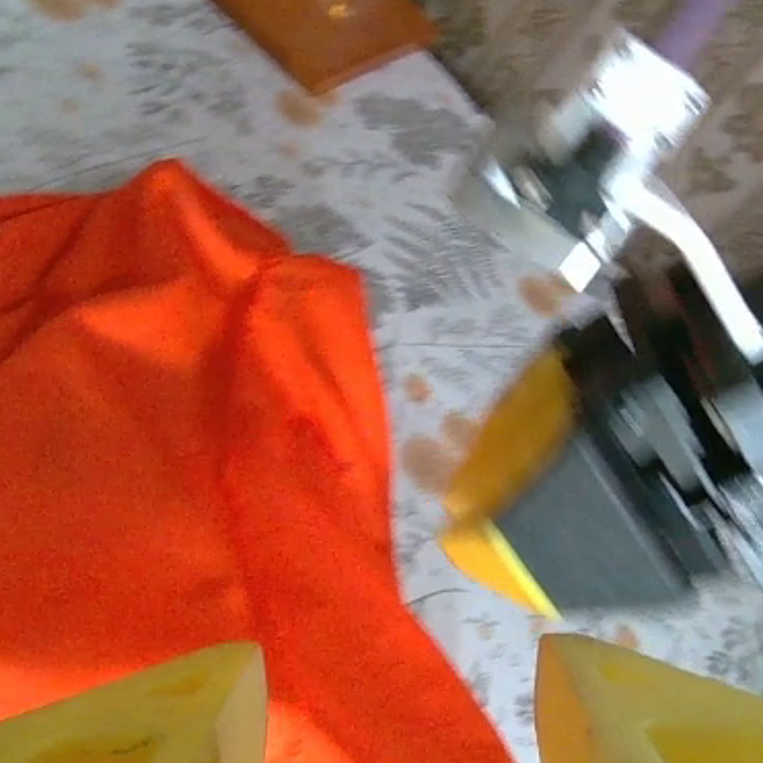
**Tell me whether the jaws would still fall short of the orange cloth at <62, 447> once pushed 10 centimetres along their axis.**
yes

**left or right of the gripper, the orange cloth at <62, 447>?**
left

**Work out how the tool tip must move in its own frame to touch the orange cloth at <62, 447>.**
13.5 centimetres to the left, then 9.3 centimetres down, then 21.2 centimetres forward

